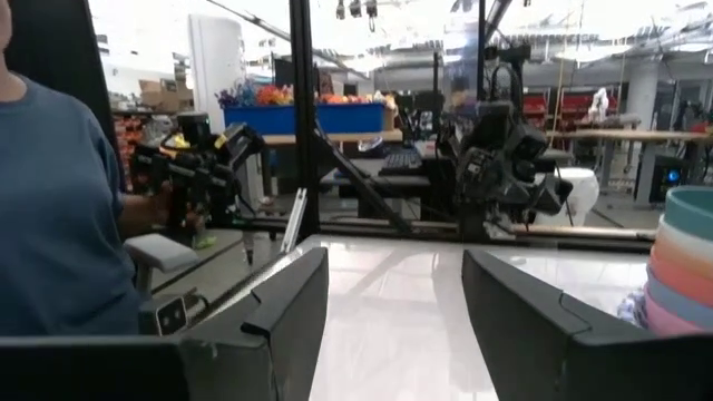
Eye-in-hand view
Tell me how much farther the gripper must advance to line up with the bowls at <681, 262>.
174 millimetres

What's the lateral misalignment of the bowls at <681, 262> relative to the jaws?
right: 265 millimetres

